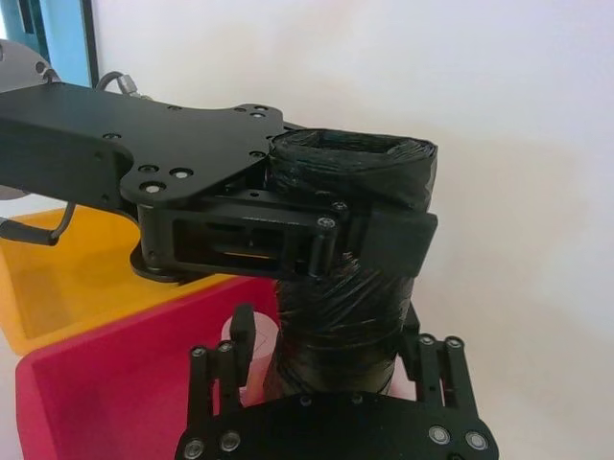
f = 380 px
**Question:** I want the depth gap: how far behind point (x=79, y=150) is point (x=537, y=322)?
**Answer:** Around 0.117 m, I think.

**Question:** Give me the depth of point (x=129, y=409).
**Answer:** It's about 0.328 m away.

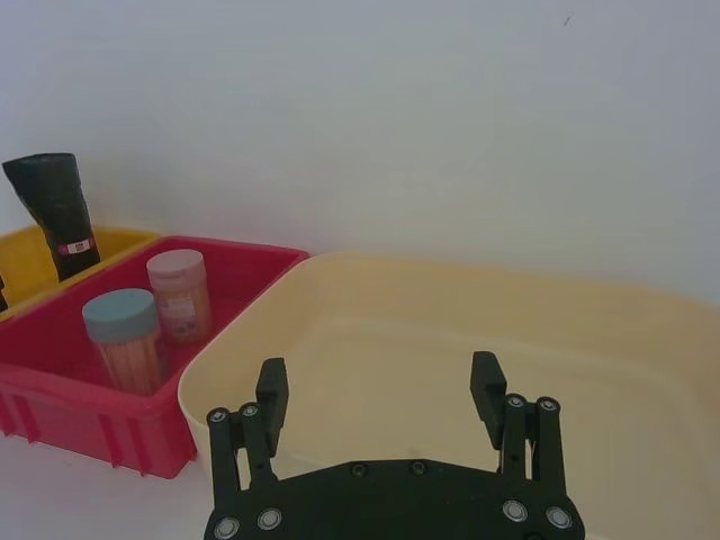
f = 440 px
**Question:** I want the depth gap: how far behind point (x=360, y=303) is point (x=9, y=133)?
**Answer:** Around 0.074 m, I think.

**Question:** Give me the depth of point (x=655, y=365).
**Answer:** It's about 0.374 m away.

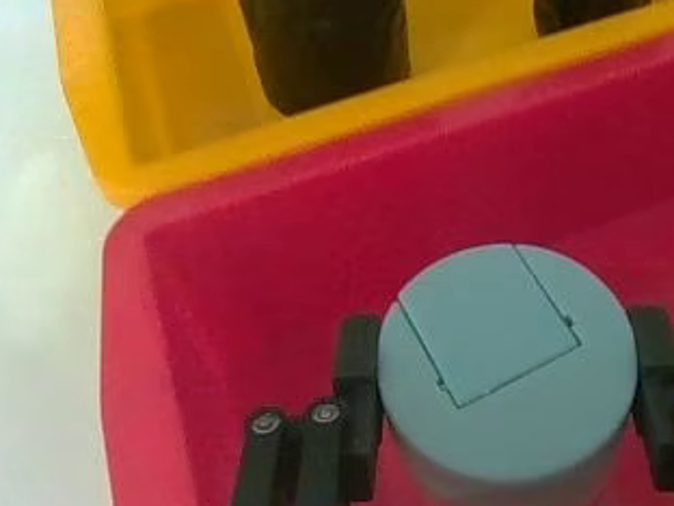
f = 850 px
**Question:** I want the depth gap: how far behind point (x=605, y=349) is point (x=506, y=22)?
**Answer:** Around 0.185 m, I think.

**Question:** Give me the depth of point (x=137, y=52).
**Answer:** It's about 0.355 m away.

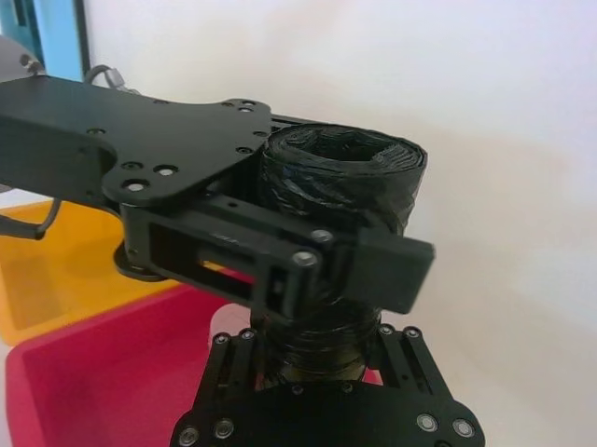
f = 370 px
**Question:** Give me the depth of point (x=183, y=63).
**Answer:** It's about 0.478 m away.

